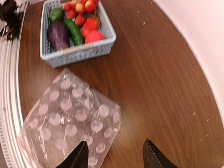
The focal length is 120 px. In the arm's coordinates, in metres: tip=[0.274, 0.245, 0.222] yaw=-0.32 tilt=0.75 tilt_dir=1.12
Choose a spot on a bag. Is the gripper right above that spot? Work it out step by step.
Bag: pixel (70, 119)
Going straight down, the gripper lands at: (106, 132)
Error right in the picture ≈ -0.077 m
Error up in the picture ≈ 0.027 m
Picture right, in the arm's axes = (cos(yaw), sin(yaw)) = (cos(-0.32), sin(-0.32)) = (0.949, -0.315)
Picture up, in the arm's axes = (-sin(yaw), cos(yaw)) = (0.315, 0.949)
Move = error right × picture right + error up × picture up = -0.077 × (0.949, -0.315) + 0.027 × (0.315, 0.949) = (-0.065, 0.050) m
Goal = tip + move = (0.274, 0.245) + (-0.065, 0.050) = (0.209, 0.295) m
Distance to move = √((-0.065)² + 0.050²) = 0.082 m
Lined up (within 0.02 m)? 0.082 ≥ 0.02, so no
